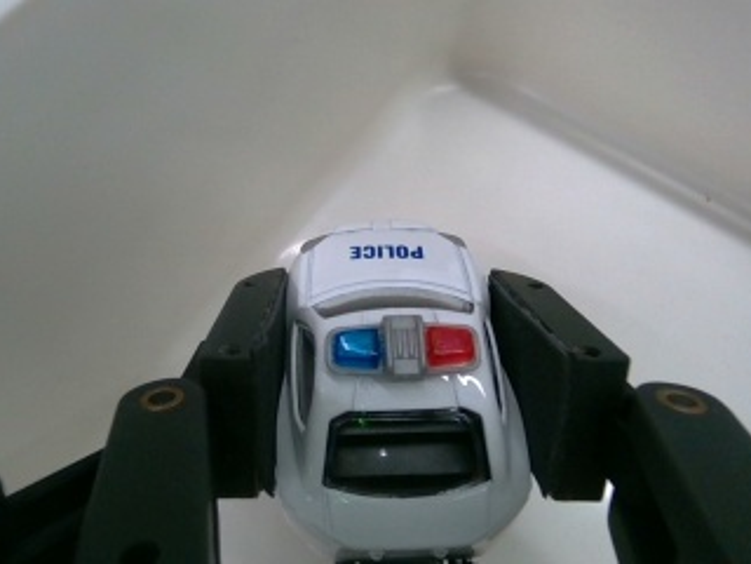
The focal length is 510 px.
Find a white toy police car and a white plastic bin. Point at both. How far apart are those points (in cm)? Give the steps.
White toy police car: at (404, 480), depth ~ 7.7 cm
White plastic bin: at (109, 151), depth ~ 9.1 cm
Gap across the image ~ 7.4 cm
Depth gap = 9.1 - 7.7 = 1.4 cm
Distance = sqrt(gap across the image**2 + depth gap**2) = sqrt(7.4**2 + 1.4**2) = 7.5 cm
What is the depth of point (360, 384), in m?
0.081
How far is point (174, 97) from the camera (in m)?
0.096
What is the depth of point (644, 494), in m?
0.067
